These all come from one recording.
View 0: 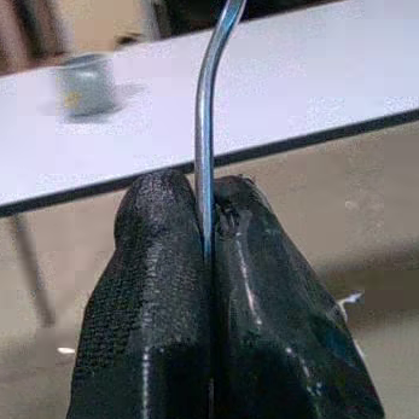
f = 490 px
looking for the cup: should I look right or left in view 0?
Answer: left
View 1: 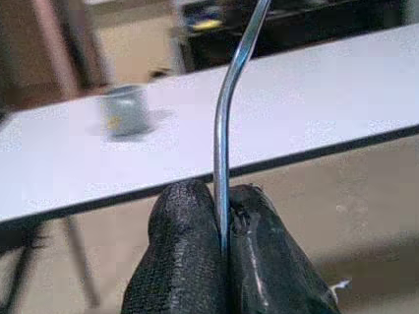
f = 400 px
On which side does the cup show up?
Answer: left
